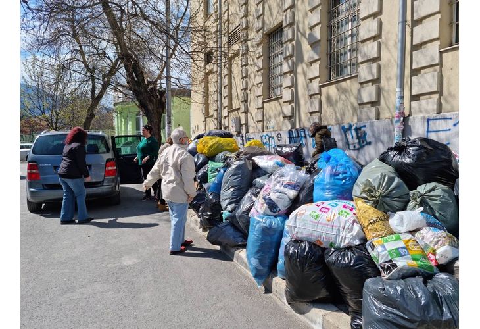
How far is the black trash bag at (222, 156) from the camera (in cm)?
685.0
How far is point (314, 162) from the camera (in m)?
4.59
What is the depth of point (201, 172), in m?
6.66
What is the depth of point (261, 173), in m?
5.30
